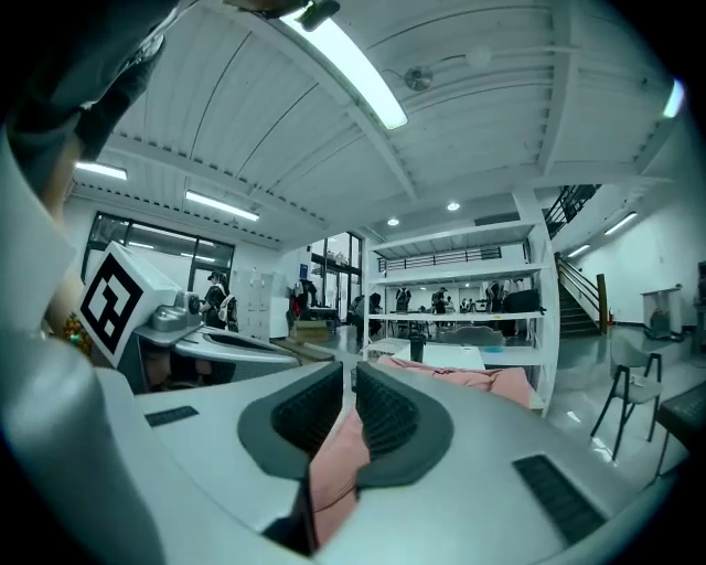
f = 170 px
(1) the camera and the pink seat at (487,382) more than 1 foot apart? Yes or no?
Solution: Yes
(2) How far into the scene is pixel (310,224), counting from the camera (feet)?
Solution: 10.8 feet
(3) Which is the far one, pixel (269,328) or pixel (386,196)?
Solution: Pixel (269,328)
(4) How far does pixel (312,211) lie from the point of view of this shot (feet)?
Solution: 10.3 feet
(5) Tell me how far into the scene pixel (444,189) sits, measured from the camera. In feet, please.
Solution: 7.1 feet
(6) Where along the depth axis is pixel (463,272), counting from the camera (feet)?
Solution: 4.8 feet
